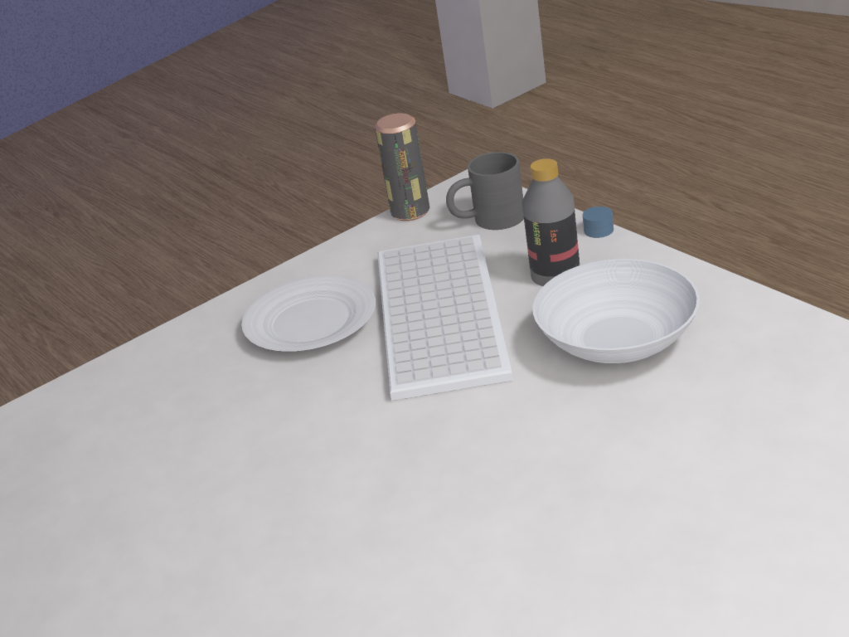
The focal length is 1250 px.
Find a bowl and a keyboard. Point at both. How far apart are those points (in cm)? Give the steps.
Bowl: at (616, 309), depth ~ 139.1 cm
Keyboard: at (440, 318), depth ~ 141.4 cm
Difference across the image ~ 19.6 cm
Depth difference = 141.4 - 139.1 = 2.3 cm
Straight-line distance = sqrt(difference across the image**2 + depth difference**2) = sqrt(19.6**2 + 2.3**2) = 19.7 cm
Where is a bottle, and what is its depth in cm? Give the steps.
Pixel: (549, 224)
Edge pixels: (543, 159), (556, 276)
Size in pixels = sqrt((556 - 543)**2 + (276 - 159)**2) = 118 px
True size ~ 13.7 cm
Depth = focal length * true size / size in pixels = 1250 * 13.7 / 118 = 145.1 cm
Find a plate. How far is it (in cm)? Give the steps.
Pixel: (308, 313)
Edge pixels: (242, 329), (374, 296)
Size in pixels = sqrt((374 - 242)**2 + (329 - 296)**2) = 136 px
True size ~ 15.9 cm
Depth = focal length * true size / size in pixels = 1250 * 15.9 / 136 = 146.1 cm
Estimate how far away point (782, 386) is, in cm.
124.4
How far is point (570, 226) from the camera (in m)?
1.43
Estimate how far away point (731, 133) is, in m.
3.61
